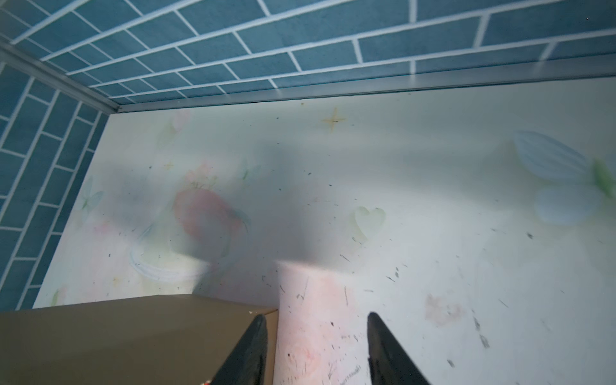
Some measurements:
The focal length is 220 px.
<question>How far does the surface at x=266, y=35 lie from the point of view of this shot?</question>
<answer>approx. 281 millimeters</answer>
<question>how far is it the surface at x=137, y=22 to the surface at x=402, y=333</question>
<answer>approx. 505 millimeters</answer>
<question>Roughly how far is the surface at x=266, y=35 from the surface at x=312, y=189 in the actual scene?</question>
<answer>approx. 197 millimeters</answer>
<question>The surface at x=54, y=130 is how far from the camera?</question>
<answer>approx. 539 millimeters</answer>
<question>Determine whether the surface at x=402, y=333 or the surface at x=137, y=22 is closer to the camera.</question>
<answer>the surface at x=402, y=333</answer>
<question>What is the distance between the camera and the surface at x=312, y=189?</question>
<answer>approx. 282 millimeters</answer>
<question>Let me know the depth of the surface at x=543, y=157.</question>
<answer>approx. 197 millimeters</answer>
<question>Where along the depth axis is the surface at x=431, y=103, counting from the camera?</question>
<answer>approx. 248 millimeters</answer>
